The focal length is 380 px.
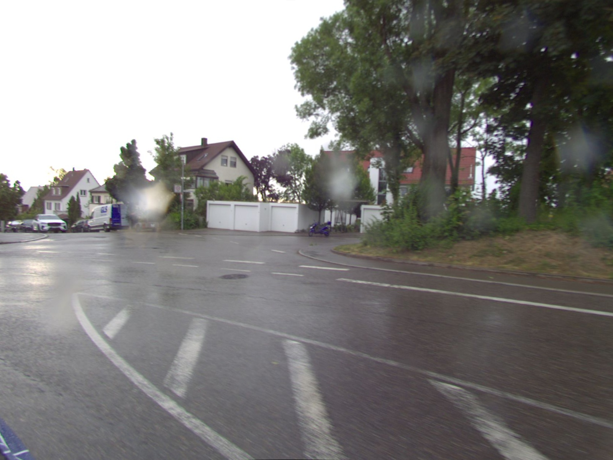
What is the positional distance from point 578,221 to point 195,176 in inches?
1485

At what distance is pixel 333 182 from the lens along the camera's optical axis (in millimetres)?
33312

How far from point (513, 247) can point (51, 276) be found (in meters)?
12.1

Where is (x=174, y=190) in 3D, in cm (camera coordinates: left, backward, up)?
(1306, -3740, 380)

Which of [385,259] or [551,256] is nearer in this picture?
[551,256]

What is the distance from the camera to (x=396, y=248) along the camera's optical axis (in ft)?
41.5

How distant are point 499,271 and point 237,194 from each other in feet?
106

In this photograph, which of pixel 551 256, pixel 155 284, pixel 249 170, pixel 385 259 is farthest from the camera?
pixel 249 170

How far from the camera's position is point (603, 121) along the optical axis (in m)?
14.7

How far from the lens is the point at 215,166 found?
1783 inches

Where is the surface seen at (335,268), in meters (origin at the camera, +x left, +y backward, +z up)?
(-0.81, -10.94, -1.06)

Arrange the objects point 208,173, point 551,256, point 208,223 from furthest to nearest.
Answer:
point 208,173, point 208,223, point 551,256

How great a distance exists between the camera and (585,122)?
41.0 feet

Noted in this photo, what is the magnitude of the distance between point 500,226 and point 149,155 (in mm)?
34323

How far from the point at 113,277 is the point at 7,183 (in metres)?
43.8

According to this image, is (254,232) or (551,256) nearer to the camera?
(551,256)

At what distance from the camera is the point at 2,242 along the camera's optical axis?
1929cm

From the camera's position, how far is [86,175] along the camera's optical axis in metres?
77.3

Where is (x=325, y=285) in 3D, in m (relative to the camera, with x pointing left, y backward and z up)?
(-0.39, -8.07, -1.14)

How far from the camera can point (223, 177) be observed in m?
46.3

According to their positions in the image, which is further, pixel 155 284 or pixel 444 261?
pixel 444 261

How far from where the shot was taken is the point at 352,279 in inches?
348

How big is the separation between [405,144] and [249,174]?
36.6 metres
